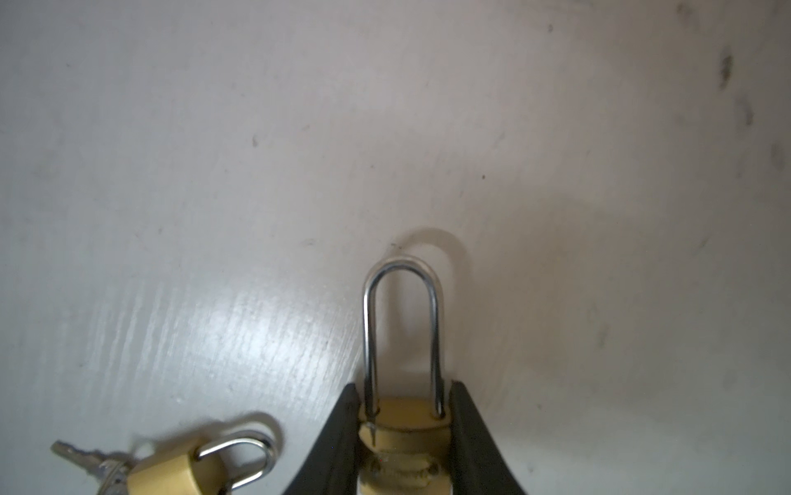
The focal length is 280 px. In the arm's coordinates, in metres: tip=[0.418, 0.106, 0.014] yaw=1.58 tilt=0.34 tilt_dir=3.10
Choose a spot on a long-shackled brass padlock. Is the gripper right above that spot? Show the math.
Long-shackled brass padlock: at (405, 425)
Spot straight below the gripper: (402, 399)
Error right in the image ≈ 0.000 m
Error up in the image ≈ 0.000 m
Image right, in the arm's axes = (cos(yaw), sin(yaw)) = (cos(1.58), sin(1.58)) = (-0.009, 1.000)
Image up, in the arm's axes = (-sin(yaw), cos(yaw)) = (-1.000, -0.009)
Move = error right * image right + error up * image up = 0.000 * (-0.009, 1.000) + 0.000 * (-1.000, -0.009) = (0.000, 0.000) m
Goal = tip + move = (0.418, 0.106) + (0.000, 0.000) = (0.418, 0.106) m
Length of the move = sqrt(0.000^2 + 0.000^2) = 0.000 m
Lined up (within 0.02 m)? 0.000 < 0.02, so yes
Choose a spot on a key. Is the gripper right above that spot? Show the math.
Key: at (108, 468)
Spot straight below the gripper: (402, 399)
Error right in the image ≈ -0.109 m
Error up in the image ≈ -0.029 m
Image right, in the arm's axes = (cos(yaw), sin(yaw)) = (cos(1.58), sin(1.58)) = (-0.009, 1.000)
Image up, in the arm's axes = (-sin(yaw), cos(yaw)) = (-1.000, -0.009)
Move = error right * image right + error up * image up = -0.109 * (-0.009, 1.000) + (-0.029) * (-1.000, -0.009) = (0.030, -0.109) m
Goal = tip + move = (0.418, 0.106) + (0.030, -0.109) = (0.448, -0.003) m
Length of the move = sqrt(0.030^2 + (-0.109)^2) = 0.113 m
Lined up (within 0.02 m)? 0.113 >= 0.02, so no
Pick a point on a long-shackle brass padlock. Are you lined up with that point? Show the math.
Long-shackle brass padlock: at (185, 470)
Spot straight below the gripper: (402, 399)
Error right in the image ≈ -0.072 m
Error up in the image ≈ -0.020 m
Image right, in the arm's axes = (cos(yaw), sin(yaw)) = (cos(1.58), sin(1.58)) = (-0.009, 1.000)
Image up, in the arm's axes = (-sin(yaw), cos(yaw)) = (-1.000, -0.009)
Move = error right * image right + error up * image up = -0.072 * (-0.009, 1.000) + (-0.020) * (-1.000, -0.009) = (0.021, -0.072) m
Goal = tip + move = (0.418, 0.106) + (0.021, -0.072) = (0.439, 0.034) m
Length of the move = sqrt(0.021^2 + (-0.072)^2) = 0.075 m
Lined up (within 0.02 m)? 0.075 >= 0.02, so no
